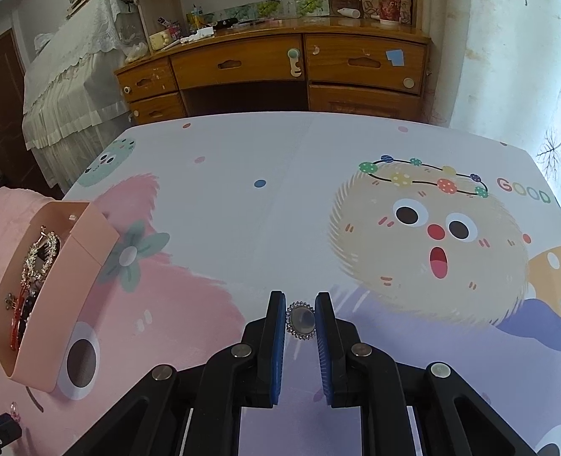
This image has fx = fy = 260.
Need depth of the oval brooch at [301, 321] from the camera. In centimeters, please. Approximately 12.0 cm.
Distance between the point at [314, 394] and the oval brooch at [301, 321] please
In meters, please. It's about 0.045 m.
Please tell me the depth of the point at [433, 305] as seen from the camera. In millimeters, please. The depth is 137 mm.
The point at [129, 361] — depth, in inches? I'd estimate 5.5 in.
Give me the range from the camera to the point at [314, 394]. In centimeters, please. It's roughly 11.8 cm from the lens.
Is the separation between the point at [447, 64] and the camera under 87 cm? yes
